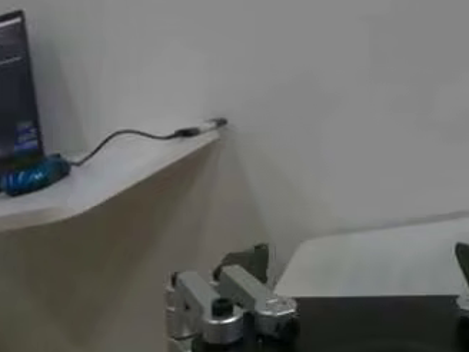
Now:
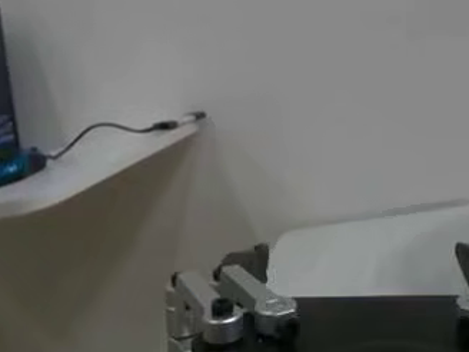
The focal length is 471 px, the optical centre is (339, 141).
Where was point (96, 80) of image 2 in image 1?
[118, 87]
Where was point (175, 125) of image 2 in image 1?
[196, 131]
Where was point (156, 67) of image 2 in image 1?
[178, 74]
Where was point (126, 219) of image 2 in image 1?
[146, 225]
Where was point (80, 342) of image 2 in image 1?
[100, 348]
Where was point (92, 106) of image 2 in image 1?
[113, 113]
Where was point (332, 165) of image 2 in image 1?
[353, 172]
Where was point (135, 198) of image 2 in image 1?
[155, 204]
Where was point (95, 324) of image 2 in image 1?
[114, 329]
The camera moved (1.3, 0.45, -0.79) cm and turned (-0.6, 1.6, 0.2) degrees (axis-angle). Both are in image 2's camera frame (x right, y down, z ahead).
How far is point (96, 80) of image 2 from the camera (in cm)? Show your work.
Match in image 1: (118, 87)
Lens distortion: small
Without the rotation = (118, 87) rotated by (0.6, -1.6, -0.2) degrees = (101, 82)
Disparity in x = 101 - 96 = 5 px, too small to triangulate
Depth by eye ≈ 79.4 cm
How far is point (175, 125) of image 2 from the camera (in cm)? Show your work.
Match in image 1: (196, 131)
Lens distortion: small
Without the rotation = (196, 131) rotated by (0.6, -1.6, -0.2) degrees = (181, 126)
Disparity in x = 181 - 175 = 6 px, too small to triangulate
Depth by eye ≈ 70.1 cm
